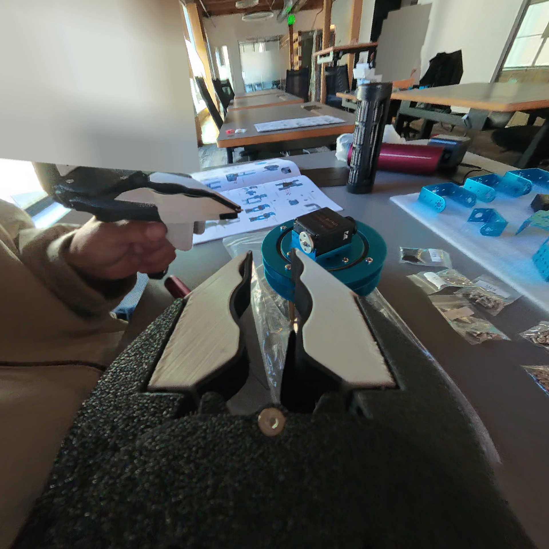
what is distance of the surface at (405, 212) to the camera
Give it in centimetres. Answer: 41.2 centimetres
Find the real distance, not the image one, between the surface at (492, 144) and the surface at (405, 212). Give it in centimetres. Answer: 397.9 centimetres
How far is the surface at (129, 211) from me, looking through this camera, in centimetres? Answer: 18.9 centimetres
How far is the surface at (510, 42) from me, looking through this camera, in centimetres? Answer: 349.0 centimetres
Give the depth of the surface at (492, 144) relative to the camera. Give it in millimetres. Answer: 2986 millimetres
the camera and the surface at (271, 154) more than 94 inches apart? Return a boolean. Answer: False
